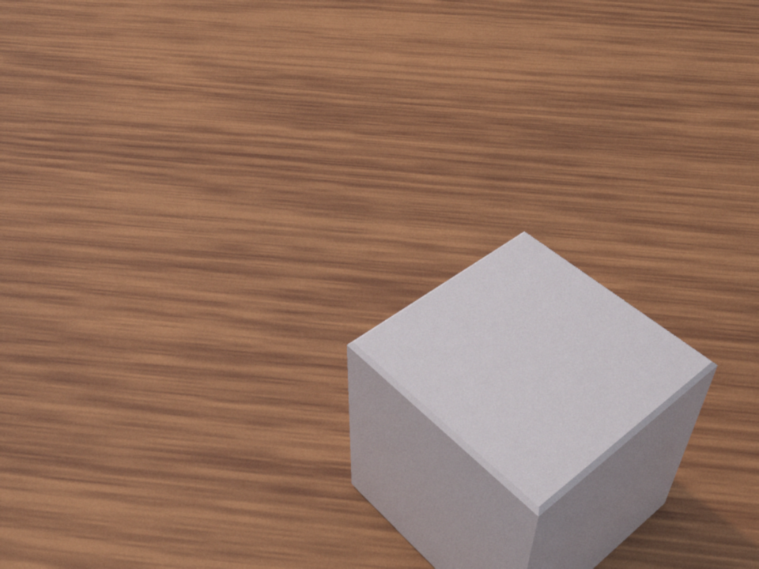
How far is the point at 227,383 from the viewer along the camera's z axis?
25.4 cm

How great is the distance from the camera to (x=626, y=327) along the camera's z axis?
19.8 centimetres

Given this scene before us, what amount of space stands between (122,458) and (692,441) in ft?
0.460

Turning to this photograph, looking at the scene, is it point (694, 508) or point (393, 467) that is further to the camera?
point (694, 508)

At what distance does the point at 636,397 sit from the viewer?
0.609 ft

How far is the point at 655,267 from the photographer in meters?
0.285

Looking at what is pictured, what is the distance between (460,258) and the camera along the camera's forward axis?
0.287 meters

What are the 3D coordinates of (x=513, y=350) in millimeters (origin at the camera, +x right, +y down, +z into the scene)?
(27, 13, 194)

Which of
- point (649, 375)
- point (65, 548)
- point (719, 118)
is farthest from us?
point (719, 118)

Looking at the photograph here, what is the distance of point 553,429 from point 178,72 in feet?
0.756

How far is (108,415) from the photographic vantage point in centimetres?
24.7

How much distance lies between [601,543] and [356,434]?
57 millimetres

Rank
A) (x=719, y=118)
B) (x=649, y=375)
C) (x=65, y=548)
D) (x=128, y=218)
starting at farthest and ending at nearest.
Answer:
(x=719, y=118), (x=128, y=218), (x=65, y=548), (x=649, y=375)

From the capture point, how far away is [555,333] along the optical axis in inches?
7.75

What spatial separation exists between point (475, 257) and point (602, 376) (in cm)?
10.3

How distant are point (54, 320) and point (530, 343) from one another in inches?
5.57

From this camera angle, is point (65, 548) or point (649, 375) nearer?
point (649, 375)

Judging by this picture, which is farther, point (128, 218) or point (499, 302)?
point (128, 218)

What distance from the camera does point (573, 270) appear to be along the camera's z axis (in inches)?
8.26

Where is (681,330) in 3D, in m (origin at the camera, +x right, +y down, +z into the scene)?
(0.083, 0.013, 0.267)

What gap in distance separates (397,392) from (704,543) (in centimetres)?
8.7

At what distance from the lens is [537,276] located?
208 mm

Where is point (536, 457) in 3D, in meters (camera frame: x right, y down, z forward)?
(0.028, 0.031, 0.176)
